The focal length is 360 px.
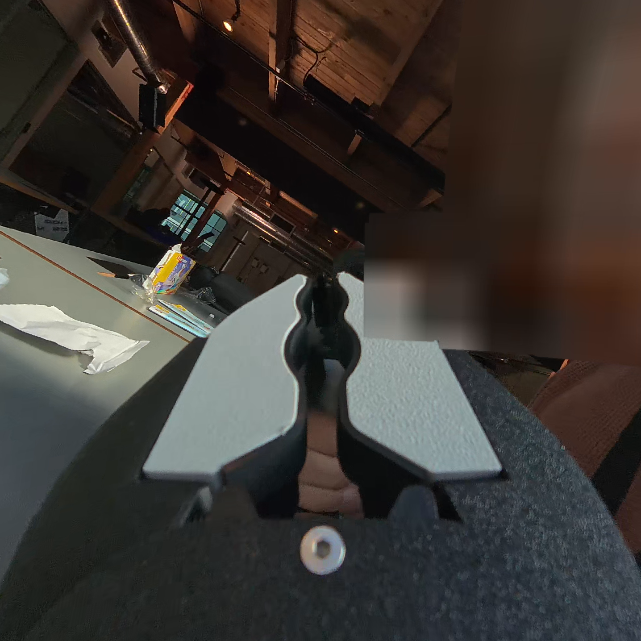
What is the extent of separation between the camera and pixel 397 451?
0.07 meters

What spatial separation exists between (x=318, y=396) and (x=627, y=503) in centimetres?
16.7

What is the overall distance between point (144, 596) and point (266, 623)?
1.6 cm

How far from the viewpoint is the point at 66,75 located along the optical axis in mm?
4648

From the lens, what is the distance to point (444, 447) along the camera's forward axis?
6.9cm

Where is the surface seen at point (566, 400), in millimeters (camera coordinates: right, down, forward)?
(186, 58, 271)

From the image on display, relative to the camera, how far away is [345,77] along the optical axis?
3865 millimetres

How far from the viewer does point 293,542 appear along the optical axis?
0.172ft

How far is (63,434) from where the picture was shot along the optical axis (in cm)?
27.0

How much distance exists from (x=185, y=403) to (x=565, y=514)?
72 mm

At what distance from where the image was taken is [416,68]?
10.500 feet

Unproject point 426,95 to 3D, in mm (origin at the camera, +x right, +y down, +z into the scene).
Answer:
(1061, -2260, 3450)

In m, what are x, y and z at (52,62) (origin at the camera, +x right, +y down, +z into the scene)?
(-3.428, -3.336, 4.493)

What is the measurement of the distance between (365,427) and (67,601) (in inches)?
1.96

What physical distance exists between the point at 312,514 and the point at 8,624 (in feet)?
0.66

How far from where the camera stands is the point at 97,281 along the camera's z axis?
2.600 feet

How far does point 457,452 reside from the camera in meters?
0.07
